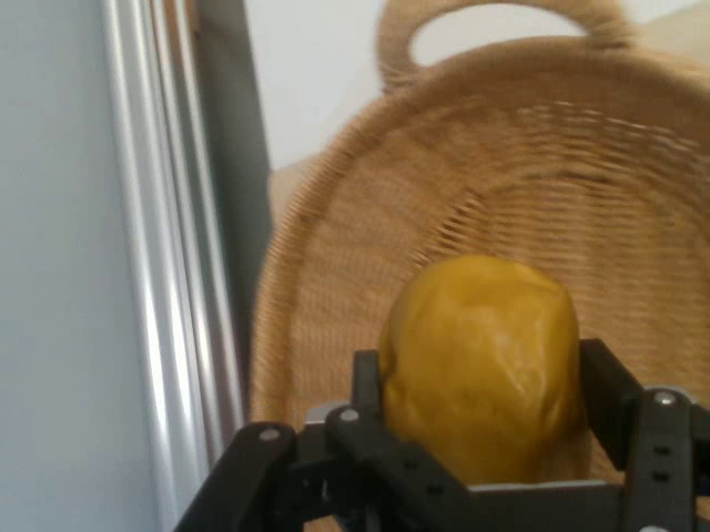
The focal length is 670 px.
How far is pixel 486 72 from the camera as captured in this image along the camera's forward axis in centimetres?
30.1

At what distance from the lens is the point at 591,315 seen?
326mm

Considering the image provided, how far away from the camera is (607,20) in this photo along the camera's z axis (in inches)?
10.37

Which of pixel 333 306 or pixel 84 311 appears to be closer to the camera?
pixel 333 306

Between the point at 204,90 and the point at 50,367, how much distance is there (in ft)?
1.054

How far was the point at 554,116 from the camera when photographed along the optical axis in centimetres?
31.8

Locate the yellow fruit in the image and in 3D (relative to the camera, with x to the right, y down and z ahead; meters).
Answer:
(484, 366), at (0.029, 0.023, 0.151)

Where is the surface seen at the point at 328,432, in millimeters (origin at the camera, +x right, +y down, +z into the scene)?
(-5, 33, 134)

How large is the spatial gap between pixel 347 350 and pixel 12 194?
1.195ft

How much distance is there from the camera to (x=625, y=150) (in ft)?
1.017

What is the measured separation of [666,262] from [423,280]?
0.603ft

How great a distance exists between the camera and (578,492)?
0.356 ft

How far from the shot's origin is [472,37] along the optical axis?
0.367m

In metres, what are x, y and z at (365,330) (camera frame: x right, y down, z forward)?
(0.005, 0.036, 0.369)

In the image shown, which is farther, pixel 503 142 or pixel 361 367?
pixel 503 142

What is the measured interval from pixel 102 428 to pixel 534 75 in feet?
1.518

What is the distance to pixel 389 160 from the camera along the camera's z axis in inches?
13.71

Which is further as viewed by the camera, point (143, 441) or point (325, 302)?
point (143, 441)
